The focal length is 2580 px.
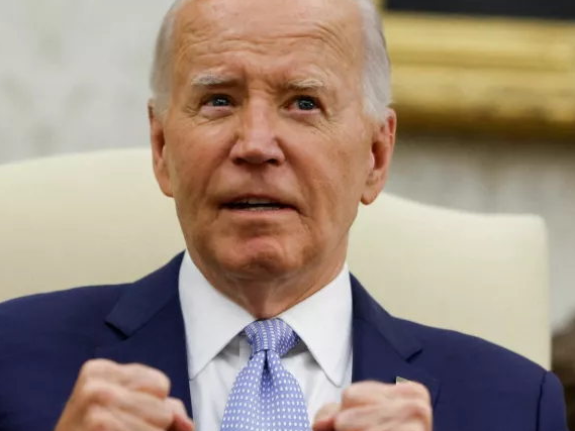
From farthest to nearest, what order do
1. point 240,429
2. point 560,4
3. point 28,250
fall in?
1. point 560,4
2. point 28,250
3. point 240,429

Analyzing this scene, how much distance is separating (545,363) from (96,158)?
0.69m

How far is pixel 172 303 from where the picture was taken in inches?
124

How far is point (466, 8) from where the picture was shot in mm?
5285

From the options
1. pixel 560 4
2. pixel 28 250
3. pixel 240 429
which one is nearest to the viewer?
pixel 240 429

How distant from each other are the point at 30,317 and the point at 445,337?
57 cm

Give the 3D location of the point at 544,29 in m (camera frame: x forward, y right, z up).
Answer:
(5.26, 0.52, 0.38)

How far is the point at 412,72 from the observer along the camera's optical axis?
517 cm

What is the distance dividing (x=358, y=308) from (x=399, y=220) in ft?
1.47

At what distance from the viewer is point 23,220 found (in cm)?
342

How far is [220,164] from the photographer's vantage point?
293cm

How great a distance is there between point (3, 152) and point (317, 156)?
2.36 metres

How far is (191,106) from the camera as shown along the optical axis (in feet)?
9.92

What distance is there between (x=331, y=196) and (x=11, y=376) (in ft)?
1.39

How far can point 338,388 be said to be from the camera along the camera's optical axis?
3088 millimetres

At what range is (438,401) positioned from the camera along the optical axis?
10.3 feet

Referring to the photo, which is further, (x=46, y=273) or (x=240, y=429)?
(x=46, y=273)

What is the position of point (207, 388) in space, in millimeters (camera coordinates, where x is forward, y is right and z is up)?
(3016, -93, -202)

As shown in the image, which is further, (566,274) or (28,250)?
(566,274)

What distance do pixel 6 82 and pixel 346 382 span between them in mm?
2263

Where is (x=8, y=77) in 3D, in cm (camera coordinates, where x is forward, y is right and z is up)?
(525, -57, 28)

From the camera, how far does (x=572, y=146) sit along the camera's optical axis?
5344 millimetres

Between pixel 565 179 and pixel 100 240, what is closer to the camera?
pixel 100 240
